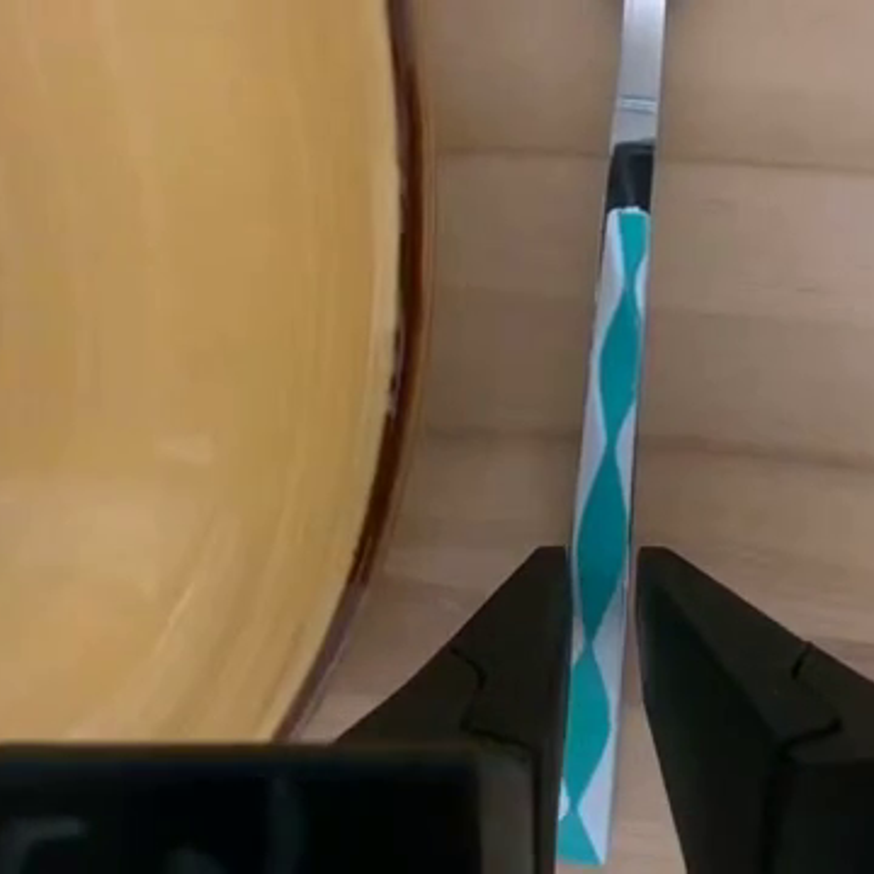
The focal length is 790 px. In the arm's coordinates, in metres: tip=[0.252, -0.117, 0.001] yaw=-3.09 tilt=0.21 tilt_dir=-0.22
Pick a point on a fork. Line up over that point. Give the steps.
Fork: pixel (603, 438)
Going straight down, the gripper lands at: (614, 569)
Offset right in the image ~ -0.002 m
Offset up in the image ~ 0.018 m
Image right, in the arm's axes = (cos(yaw), sin(yaw)) = (cos(-3.09), sin(-3.09)) = (-0.999, -0.052)
Image up, in the arm's axes = (-sin(yaw), cos(yaw)) = (0.052, -0.999)
Move = offset right * image right + offset up * image up = -0.002 * (-0.999, -0.052) + 0.018 * (0.052, -0.999) = (0.003, -0.018) m
Target = tip + move = (0.252, -0.117) + (0.003, -0.018) = (0.255, -0.135) m
Distance to move = sqrt(0.003**2 + (-0.018)**2) = 0.018 m
Lined up to begin with (within 0.02 m)? 0.018 < 0.02, so yes
